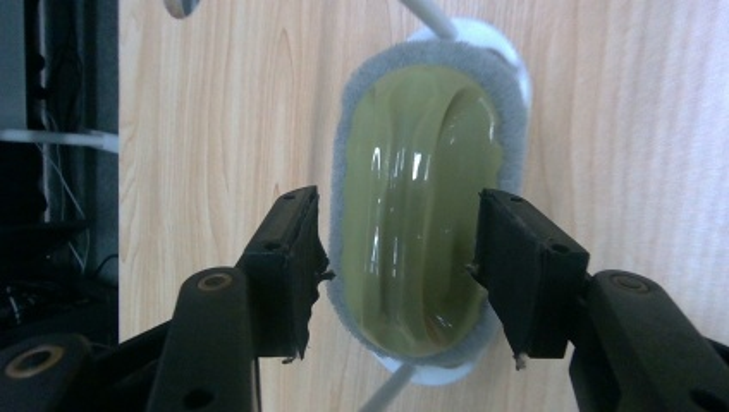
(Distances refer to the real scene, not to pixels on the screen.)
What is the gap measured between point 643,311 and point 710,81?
133 mm

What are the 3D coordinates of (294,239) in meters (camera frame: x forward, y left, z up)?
(0.084, 0.016, -0.007)

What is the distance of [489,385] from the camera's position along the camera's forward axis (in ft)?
0.631

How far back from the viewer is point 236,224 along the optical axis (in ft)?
0.875

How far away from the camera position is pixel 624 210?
0.516 feet

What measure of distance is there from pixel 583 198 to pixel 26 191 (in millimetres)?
1839

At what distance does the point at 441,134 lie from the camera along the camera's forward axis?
0.128 m

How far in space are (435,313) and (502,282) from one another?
49 millimetres

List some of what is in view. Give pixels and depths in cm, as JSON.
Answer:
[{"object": "oval yellow-green sponge", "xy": [422, 191], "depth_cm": 12.7}, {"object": "white holder", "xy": [482, 35], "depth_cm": 16.3}]

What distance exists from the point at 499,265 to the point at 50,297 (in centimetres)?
177.0

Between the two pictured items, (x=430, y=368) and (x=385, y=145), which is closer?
(x=385, y=145)

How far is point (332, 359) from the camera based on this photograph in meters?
0.237

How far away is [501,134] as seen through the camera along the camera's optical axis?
0.139 m

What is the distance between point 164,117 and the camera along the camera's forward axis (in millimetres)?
296

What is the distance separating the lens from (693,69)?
142mm

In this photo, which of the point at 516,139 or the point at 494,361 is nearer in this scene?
the point at 516,139

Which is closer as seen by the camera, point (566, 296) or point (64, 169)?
point (566, 296)

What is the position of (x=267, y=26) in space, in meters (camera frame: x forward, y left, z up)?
(0.238, 0.062, 0.115)
